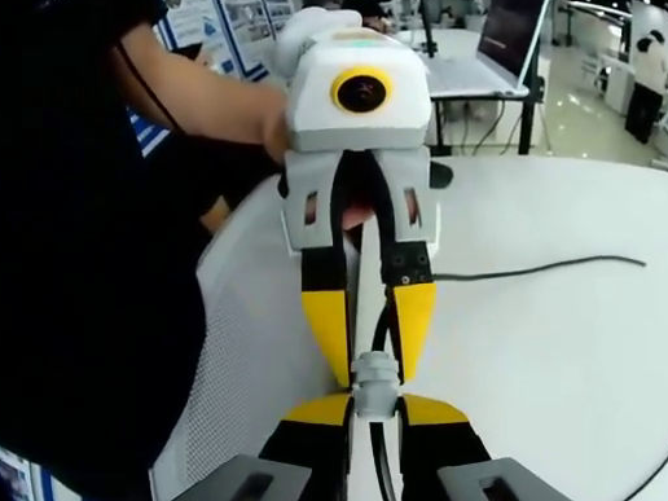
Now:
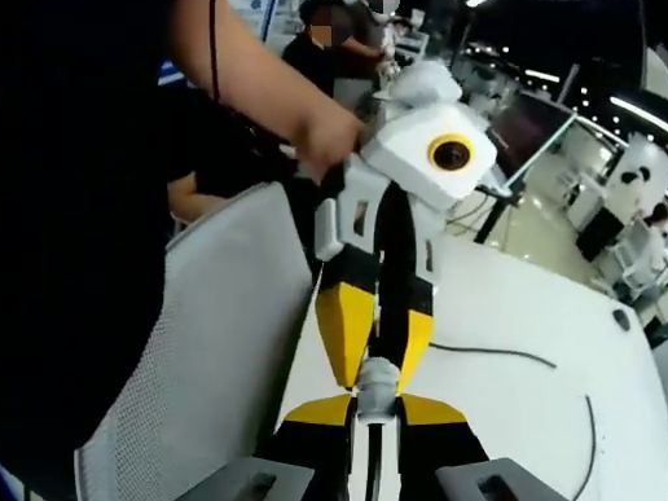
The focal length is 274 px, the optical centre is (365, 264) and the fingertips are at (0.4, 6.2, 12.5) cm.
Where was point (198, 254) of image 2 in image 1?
[229, 264]
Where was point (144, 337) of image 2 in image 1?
[199, 351]
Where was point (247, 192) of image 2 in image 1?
[249, 197]
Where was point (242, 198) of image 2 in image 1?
[245, 205]
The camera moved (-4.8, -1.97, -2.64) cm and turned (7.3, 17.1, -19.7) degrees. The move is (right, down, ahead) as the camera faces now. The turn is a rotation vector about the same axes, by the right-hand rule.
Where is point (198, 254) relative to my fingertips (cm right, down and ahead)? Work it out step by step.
Match in image 1: (229, 264)
Lens distortion: noticeable, but triangulation still works here
With the camera's turn undone = (229, 264) rotated by (-7.3, -17.1, 19.7) degrees = (112, 230)
Shift in x = 112 - 198 = -86 px
Pixels from centre = 112 - 365 = -253 px
Depth = (focal length * move right - pixels from centre * move ahead) / shift = (274 * (-4.8) - (-253) * (-2.64)) / (-86) = (-1315.2 - 667.92) / (-86) = -1983.12 / (-86) = 23.1 cm
Right of the camera ≈ -16.3 cm
Down from the camera ≈ -1.0 cm
Offset = (right, down, depth) - fingertips = (-16.3, -1.0, 23.1) - (0.4, 6.2, 12.5) = (-16.7, -7.2, 10.6) cm
Is that point where the fingertips would close? no
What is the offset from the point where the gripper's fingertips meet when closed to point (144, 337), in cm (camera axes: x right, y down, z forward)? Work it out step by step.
Match in image 1: (199, 351)
Lens distortion: noticeable, but triangulation still works here
With the camera's turn undone = (199, 351) rotated by (-7.3, -17.1, 19.7) degrees = (9, 323)
Shift in x = 9 - 144 = -135 px
Pixels from centre = 9 - 365 = -356 px
Depth = (focal length * move right - pixels from centre * move ahead) / shift = (274 * (-4.8) - (-356) * (-2.64)) / (-135) = (-1315.2 - 939.84) / (-135) = -2255.04 / (-135) = 16.7 cm
Right of the camera ≈ -18.5 cm
Down from the camera ≈ 6.0 cm
Offset = (right, down, depth) - fingertips = (-18.5, 6.0, 16.7) - (0.4, 6.2, 12.5) = (-18.9, -0.2, 4.2) cm
Is that point where the fingertips would close? no
